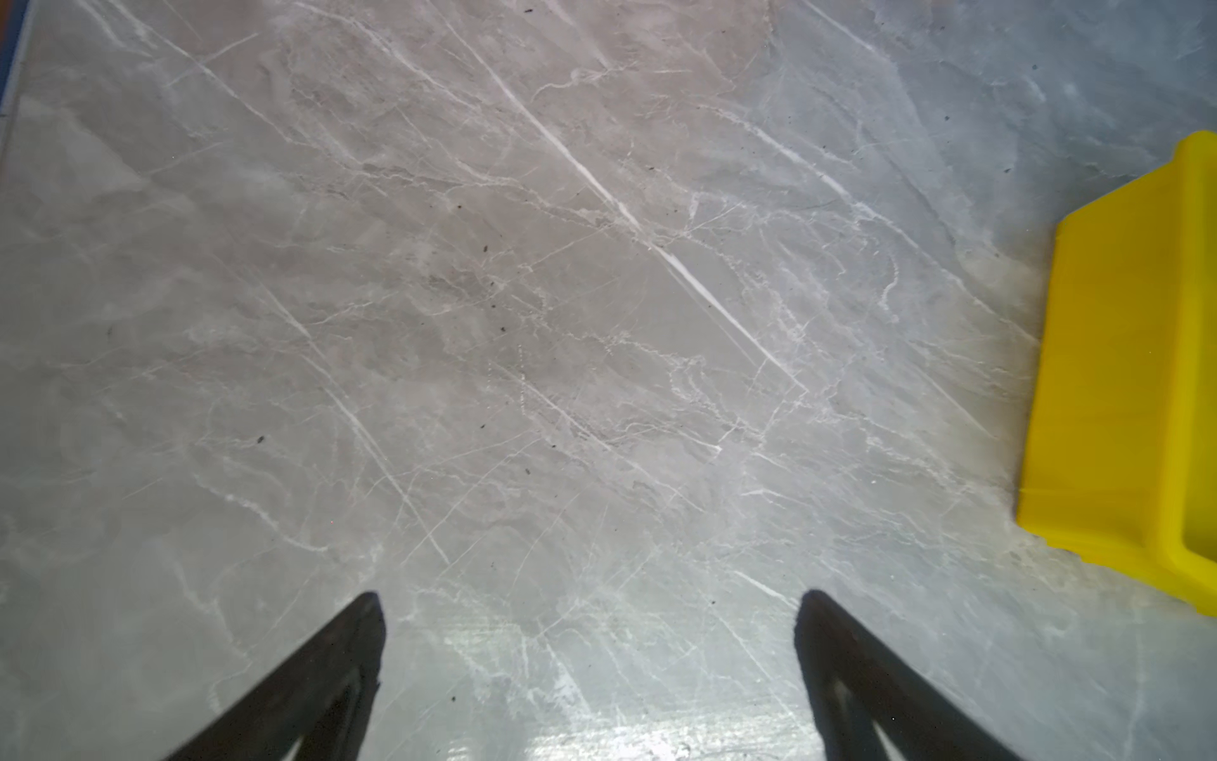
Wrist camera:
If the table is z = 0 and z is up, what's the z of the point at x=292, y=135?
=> Its height is 0.0 inches.
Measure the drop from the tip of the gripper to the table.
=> The tips are 6.2 inches up.
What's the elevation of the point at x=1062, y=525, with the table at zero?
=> Its height is 1.0 inches.
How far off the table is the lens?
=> It's 10.2 inches up.
